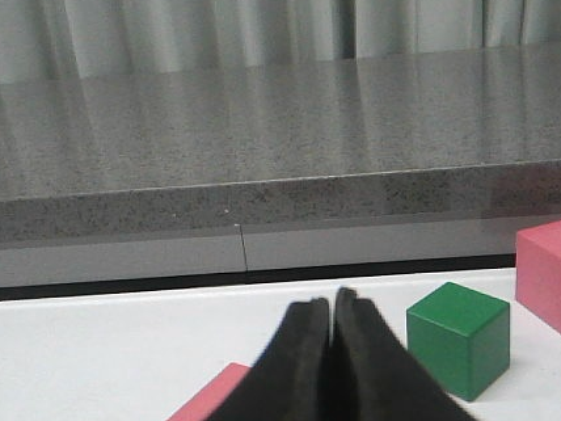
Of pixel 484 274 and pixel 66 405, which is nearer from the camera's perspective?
pixel 66 405

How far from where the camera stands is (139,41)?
1.171 meters

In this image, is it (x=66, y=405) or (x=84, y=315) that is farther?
(x=84, y=315)

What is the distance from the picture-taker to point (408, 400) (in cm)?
8.1

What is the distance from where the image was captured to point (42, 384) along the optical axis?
0.480m

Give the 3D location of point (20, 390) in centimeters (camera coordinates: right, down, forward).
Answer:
(-18.3, 12.7, 47.8)

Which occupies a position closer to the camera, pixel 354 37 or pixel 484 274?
pixel 484 274

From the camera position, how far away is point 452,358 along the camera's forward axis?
1.309ft

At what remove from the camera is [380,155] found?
1.869ft

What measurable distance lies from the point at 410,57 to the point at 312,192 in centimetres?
64.2

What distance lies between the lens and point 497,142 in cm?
56.6

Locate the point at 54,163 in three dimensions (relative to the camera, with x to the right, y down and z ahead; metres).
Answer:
(-0.222, -0.047, 0.656)

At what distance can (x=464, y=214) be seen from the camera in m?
0.534

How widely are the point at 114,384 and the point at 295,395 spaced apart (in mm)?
415

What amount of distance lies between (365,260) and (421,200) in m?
0.079

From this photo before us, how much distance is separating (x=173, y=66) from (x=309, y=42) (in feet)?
0.806

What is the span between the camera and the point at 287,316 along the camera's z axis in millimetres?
114

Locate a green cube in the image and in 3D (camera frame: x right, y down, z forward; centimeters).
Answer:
[459,337], at (10.9, 7.8, 38.8)

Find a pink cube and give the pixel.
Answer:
(199, 408)
